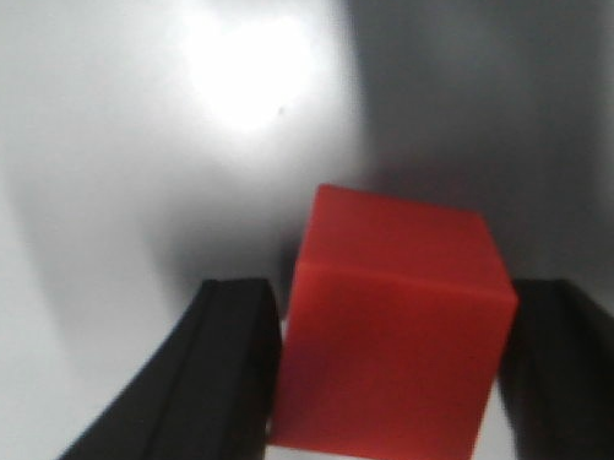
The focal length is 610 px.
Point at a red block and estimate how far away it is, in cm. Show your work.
Pixel: (405, 299)
Endpoints: (289, 312), (501, 348)
Apparent size = √((501 − 289)² + (348 − 312)²) = 215 px
Real size ≈ 3.4 cm
Distance from the camera = focal length × real size ÷ apparent size = 610 × 3.4 ÷ 215 = 9.6 cm
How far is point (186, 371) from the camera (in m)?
0.09
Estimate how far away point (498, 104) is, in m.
0.13
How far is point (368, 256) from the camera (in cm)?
9.9
